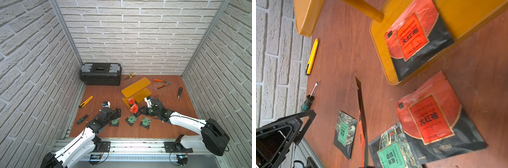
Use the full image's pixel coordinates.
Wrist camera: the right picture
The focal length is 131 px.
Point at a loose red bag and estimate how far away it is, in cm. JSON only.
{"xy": [433, 120], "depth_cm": 16.4}
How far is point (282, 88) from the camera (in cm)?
60.2
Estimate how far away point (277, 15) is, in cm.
54.9
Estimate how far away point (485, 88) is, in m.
0.130
